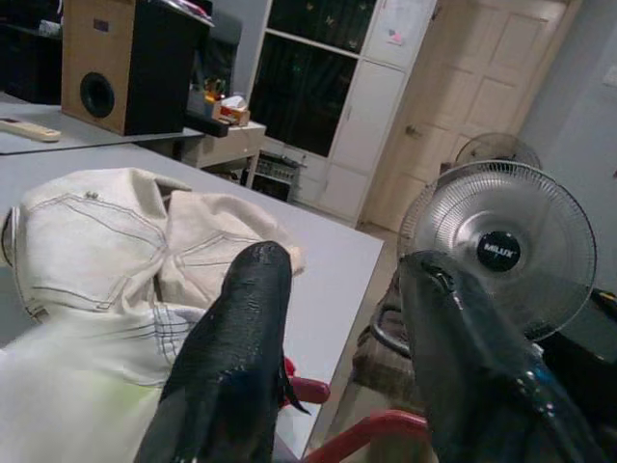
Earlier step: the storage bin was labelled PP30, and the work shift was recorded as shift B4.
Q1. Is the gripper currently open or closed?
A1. The gripper is open, with a clear gap between its two fingers.

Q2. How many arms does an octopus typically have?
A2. An octopus typically has eight arms.

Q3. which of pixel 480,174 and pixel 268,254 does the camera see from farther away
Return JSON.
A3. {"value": "pixel 480,174"}

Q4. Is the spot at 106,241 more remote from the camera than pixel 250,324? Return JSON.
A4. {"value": true}

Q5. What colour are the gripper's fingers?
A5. Black.

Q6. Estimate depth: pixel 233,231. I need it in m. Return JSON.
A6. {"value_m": 0.507}

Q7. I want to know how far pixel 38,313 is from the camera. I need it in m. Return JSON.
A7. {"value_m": 0.344}

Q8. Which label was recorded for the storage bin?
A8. The storage bin was labelled PP30.

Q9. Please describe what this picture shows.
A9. Two dark gripper fingers extend into an indoor room containing a table with stitched fabric on it, a speaker, a fan, a cabinet and a door.

